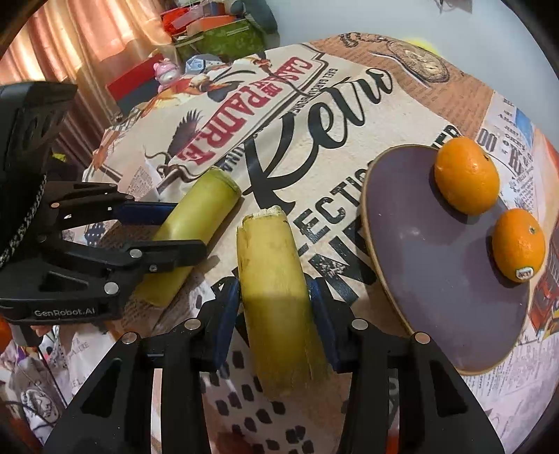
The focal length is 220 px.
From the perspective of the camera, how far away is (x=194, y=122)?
8.17 inches

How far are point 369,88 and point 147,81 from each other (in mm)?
865

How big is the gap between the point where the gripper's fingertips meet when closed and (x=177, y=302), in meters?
0.07

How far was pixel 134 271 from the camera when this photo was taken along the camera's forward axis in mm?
90

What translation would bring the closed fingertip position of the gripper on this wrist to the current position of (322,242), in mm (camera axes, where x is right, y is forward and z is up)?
(32, 13, 29)

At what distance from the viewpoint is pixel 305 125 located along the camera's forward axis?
0.632 ft

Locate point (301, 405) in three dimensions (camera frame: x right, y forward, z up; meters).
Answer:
(0.017, 0.095, -0.101)

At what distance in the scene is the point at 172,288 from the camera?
0.424 feet

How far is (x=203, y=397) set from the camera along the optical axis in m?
0.10

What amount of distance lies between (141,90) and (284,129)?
0.85 meters

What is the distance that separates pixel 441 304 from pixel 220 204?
167 millimetres

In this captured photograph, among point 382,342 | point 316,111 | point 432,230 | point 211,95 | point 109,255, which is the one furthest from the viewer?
point 211,95

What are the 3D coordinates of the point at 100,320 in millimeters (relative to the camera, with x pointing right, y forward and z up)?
(-75, 66, -39)

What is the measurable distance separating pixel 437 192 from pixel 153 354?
217mm

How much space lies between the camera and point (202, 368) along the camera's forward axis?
62mm

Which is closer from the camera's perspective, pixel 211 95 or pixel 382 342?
pixel 382 342

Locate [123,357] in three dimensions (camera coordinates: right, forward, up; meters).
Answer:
(-0.051, 0.051, -0.043)

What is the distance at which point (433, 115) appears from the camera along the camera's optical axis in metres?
0.19

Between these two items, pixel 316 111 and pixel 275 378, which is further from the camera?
pixel 316 111

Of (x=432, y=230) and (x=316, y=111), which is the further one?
(x=316, y=111)

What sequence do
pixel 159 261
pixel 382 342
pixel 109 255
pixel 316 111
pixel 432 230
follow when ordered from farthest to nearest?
1. pixel 316 111
2. pixel 432 230
3. pixel 159 261
4. pixel 109 255
5. pixel 382 342

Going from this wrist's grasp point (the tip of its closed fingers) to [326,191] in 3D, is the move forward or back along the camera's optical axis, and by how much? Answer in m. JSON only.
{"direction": "forward", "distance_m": 0.029}

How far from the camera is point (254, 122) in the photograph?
0.692ft

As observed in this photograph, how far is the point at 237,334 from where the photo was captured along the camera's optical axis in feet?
0.40

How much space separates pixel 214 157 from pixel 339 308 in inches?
6.81

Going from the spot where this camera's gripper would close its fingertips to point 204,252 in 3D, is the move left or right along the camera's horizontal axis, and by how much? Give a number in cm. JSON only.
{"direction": "left", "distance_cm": 4.5}

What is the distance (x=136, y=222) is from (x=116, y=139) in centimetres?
50.1
